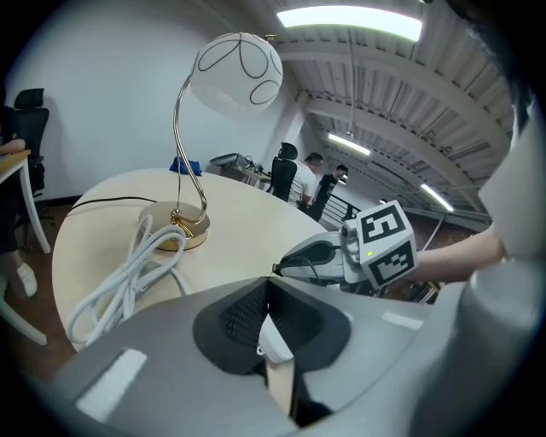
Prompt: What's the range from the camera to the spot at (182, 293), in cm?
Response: About 13.8cm.

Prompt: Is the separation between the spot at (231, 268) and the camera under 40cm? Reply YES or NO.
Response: YES.

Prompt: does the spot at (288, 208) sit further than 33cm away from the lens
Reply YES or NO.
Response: YES.

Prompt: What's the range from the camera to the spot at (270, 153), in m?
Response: Somewhere near 2.615m.

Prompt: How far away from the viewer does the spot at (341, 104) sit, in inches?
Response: Depth: 77.5in.

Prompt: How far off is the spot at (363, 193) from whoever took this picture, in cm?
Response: Somewhere near 400.0cm.

